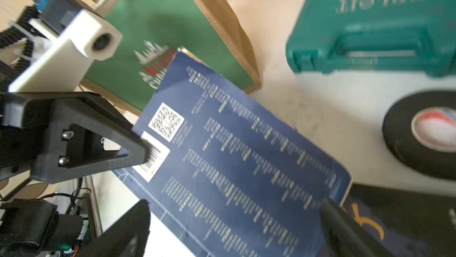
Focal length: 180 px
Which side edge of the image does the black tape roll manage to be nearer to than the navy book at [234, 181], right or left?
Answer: right
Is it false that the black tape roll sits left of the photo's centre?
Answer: yes
